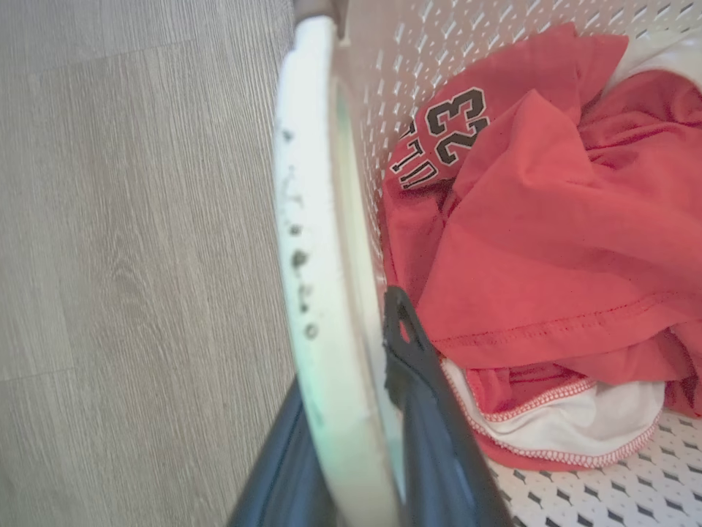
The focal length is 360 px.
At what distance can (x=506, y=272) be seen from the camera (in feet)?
0.470

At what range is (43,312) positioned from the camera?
0.386 meters

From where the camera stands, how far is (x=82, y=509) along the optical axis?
1.284 feet

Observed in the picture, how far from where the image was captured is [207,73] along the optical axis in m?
0.379

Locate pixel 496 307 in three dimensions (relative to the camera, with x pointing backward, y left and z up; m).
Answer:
(-0.146, -0.061, -0.018)

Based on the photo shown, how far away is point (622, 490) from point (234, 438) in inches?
13.52

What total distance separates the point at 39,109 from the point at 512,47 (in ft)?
1.569

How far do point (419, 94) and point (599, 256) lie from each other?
10.8cm

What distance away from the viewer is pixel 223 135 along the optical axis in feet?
1.235

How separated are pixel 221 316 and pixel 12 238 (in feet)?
0.799

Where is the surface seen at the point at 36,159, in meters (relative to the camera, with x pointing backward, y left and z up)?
(-0.389, 0.336, 0.112)

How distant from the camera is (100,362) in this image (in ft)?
1.258

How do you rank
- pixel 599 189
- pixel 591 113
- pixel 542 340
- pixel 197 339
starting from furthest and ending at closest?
pixel 197 339 → pixel 591 113 → pixel 542 340 → pixel 599 189

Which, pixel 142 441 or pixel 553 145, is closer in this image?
pixel 553 145

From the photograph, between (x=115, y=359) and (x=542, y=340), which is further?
(x=115, y=359)

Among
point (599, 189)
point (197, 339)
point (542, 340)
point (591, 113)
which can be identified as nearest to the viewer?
point (599, 189)

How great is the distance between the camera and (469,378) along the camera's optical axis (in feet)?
0.504

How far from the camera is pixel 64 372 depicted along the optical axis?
38.6 cm

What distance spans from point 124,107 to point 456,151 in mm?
376

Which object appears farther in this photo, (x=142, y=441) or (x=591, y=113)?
(x=142, y=441)

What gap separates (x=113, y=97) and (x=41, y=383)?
0.311 meters

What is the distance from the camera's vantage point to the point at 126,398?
383 mm

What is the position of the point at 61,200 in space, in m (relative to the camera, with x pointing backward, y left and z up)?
(-0.386, 0.304, 0.066)
